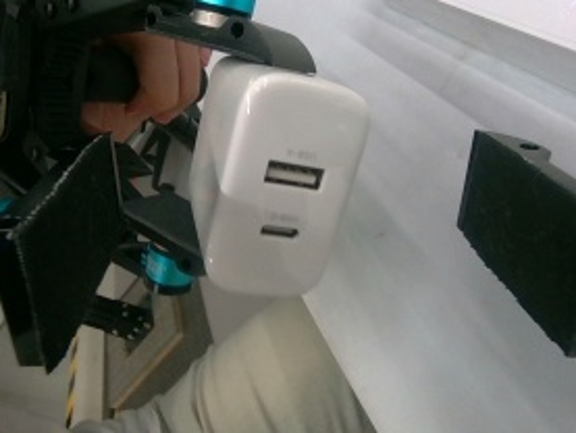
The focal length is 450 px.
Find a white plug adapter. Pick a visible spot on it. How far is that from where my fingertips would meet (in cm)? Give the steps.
Where the fingertips would meet: at (290, 209), depth ≈ 11.2 cm
White plug adapter: at (283, 121), depth ≈ 8.8 cm
Ahead = object depth - fingertip depth = 8.8 - 11.2 = -2.4 cm
Right of the fingertips ≈ -0.3 cm
Down from the fingertips ≈ -1.8 cm
Straight-line distance = sqrt(ahead^2 + right^2 + down^2) = sqrt((-2.4)^2 + (-0.3)^2 + (-1.8)^2) = 3.0 cm
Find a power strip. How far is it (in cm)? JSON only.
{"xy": [572, 3], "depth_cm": 13.3}
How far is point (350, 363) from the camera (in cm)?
17.0
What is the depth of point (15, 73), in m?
0.14
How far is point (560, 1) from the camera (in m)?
0.14
